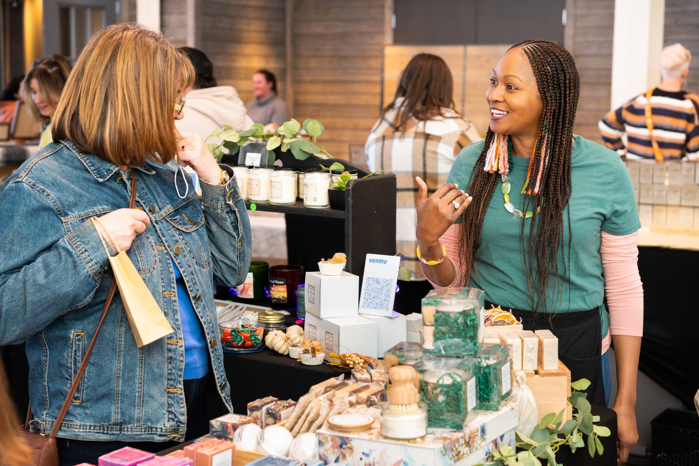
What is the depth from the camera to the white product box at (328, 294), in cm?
203.9
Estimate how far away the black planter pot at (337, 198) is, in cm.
220.5
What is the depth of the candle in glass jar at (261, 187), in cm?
239.6
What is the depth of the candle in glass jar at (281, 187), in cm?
233.2
